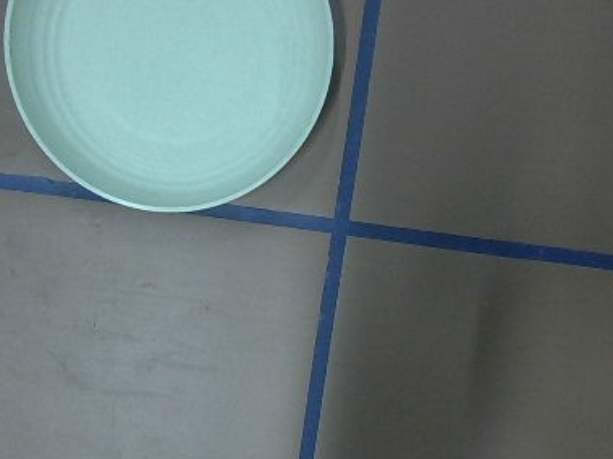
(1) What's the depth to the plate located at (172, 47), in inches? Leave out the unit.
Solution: 19.0
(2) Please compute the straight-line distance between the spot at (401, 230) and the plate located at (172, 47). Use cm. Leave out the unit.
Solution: 18.7
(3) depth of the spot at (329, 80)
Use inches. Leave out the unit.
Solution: 18.5
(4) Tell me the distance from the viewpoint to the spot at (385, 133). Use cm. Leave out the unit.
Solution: 48.7
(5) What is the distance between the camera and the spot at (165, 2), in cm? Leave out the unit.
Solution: 48.1
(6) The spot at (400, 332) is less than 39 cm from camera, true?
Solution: nope
